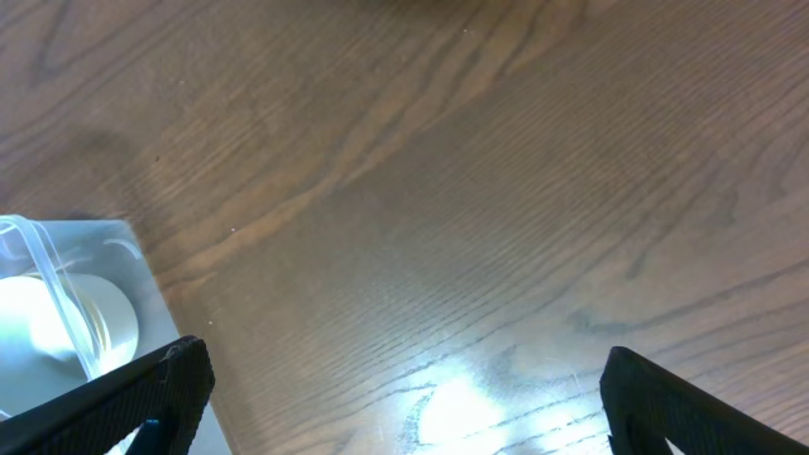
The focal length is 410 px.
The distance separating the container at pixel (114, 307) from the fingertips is 12 in.
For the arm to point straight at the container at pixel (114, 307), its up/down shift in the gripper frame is 5 in down.
